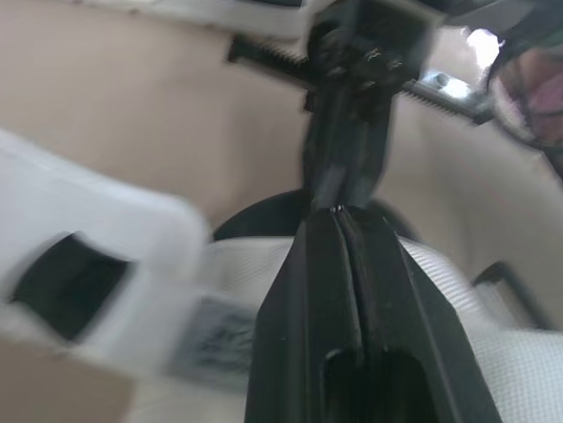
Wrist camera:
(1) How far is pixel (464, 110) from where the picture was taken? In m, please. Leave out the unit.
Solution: 0.17
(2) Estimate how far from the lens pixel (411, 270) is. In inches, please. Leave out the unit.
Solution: 3
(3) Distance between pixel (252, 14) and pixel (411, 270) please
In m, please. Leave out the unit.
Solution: 0.26
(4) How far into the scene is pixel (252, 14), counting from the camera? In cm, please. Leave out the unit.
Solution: 28
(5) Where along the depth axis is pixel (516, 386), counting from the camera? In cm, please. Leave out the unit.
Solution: 8
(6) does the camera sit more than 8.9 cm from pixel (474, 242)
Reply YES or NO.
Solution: YES
